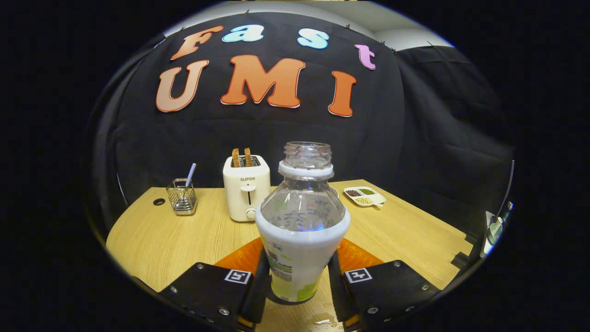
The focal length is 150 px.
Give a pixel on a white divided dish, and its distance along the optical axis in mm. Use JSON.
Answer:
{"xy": [364, 196], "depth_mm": 539}

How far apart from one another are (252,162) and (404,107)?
46.78 inches

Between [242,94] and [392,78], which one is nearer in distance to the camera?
[242,94]

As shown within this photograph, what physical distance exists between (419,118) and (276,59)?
3.437 feet

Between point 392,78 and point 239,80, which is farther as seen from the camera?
point 392,78

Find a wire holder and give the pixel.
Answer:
(182, 198)

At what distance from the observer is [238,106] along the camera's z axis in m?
0.512

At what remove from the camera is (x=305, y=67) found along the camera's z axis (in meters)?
0.543

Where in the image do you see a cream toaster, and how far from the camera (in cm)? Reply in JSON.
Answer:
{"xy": [246, 191], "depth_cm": 29.4}

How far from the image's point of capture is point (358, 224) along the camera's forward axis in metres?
0.368

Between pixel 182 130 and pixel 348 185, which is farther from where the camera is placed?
pixel 348 185

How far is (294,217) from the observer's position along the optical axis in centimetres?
7.7

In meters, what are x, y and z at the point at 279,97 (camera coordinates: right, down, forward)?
(-0.080, -0.350, 0.552)

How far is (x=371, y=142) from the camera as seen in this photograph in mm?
806

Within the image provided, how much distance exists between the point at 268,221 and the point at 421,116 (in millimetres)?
1256

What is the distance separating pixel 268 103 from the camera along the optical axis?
545 millimetres

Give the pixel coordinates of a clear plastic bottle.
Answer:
[302,221]

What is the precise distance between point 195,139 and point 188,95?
235 millimetres

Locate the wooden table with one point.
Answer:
(152, 249)

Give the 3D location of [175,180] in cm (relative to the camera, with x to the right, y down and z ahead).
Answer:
(-35.6, 2.7, 32.8)

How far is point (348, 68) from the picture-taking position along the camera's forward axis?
61.5cm

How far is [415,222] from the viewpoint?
350 mm
